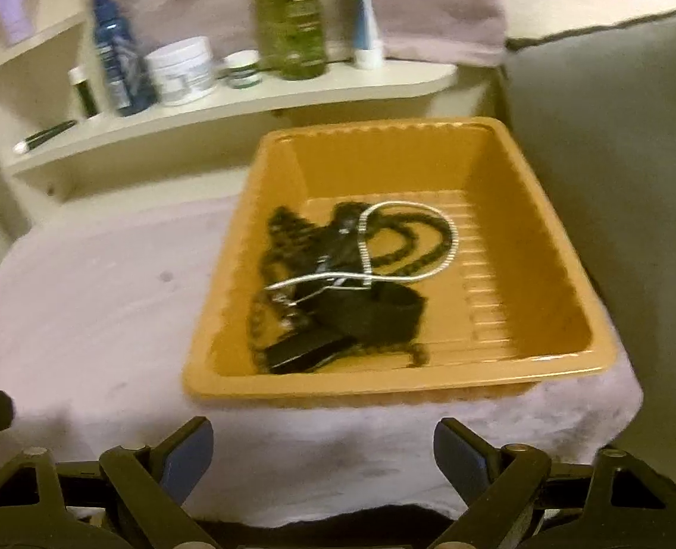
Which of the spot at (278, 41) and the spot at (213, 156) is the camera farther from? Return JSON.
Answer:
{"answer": "spot at (213, 156)"}
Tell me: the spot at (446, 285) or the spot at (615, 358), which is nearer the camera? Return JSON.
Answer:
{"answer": "spot at (615, 358)"}
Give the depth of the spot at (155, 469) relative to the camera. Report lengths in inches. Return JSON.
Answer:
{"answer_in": 3.3}
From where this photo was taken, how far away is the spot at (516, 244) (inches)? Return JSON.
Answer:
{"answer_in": 11.7}
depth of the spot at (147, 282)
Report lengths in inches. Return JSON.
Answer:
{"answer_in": 14.1}
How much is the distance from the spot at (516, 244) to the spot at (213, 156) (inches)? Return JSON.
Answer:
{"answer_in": 14.7}
